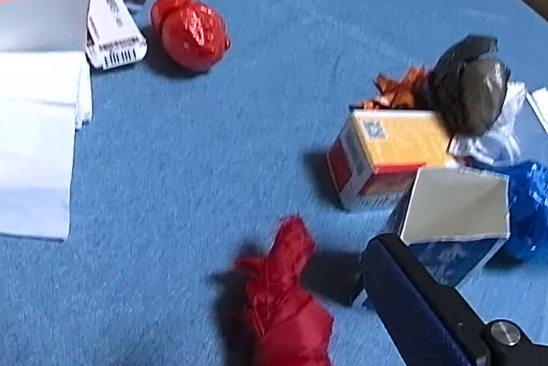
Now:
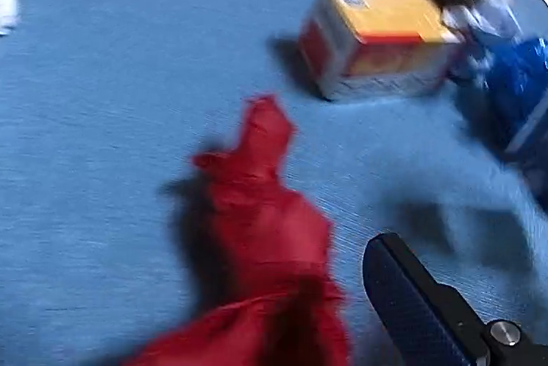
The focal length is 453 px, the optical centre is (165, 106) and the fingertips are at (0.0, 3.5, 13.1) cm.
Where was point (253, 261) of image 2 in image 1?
[272, 343]
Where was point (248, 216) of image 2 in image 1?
[272, 310]
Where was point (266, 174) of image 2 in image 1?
[288, 279]
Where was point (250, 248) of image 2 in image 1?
[271, 333]
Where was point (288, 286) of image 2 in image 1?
[296, 363]
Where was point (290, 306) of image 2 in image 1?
out of view
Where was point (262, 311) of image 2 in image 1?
out of view
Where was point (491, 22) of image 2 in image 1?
[490, 151]
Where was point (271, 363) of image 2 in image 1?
out of view
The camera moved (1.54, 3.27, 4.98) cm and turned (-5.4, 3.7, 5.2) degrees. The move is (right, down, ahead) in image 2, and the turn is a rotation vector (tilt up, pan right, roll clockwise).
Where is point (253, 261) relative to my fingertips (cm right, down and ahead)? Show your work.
In image 1: (272, 343)
Lens distortion: too large to triangulate
Estimated depth ≈ 13.2 cm
Right of the camera ≈ 2.7 cm
Down from the camera ≈ 4.8 cm
Offset = (right, down, depth) - fingertips = (2.7, 4.8, 13.2) - (0.0, 3.5, 13.1) = (2.7, 1.3, 0.1) cm
Between the fingers? maybe
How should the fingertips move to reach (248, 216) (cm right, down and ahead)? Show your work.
In image 1: (272, 310)
Lens distortion: too large to triangulate
Estimated depth ≈ 14.1 cm
Right of the camera ≈ 2.7 cm
Down from the camera ≈ 3.6 cm
Offset = (right, down, depth) - fingertips = (2.7, 3.6, 14.1) - (0.0, 3.5, 13.1) = (2.7, 0.1, 1.0) cm
Between the fingers? maybe
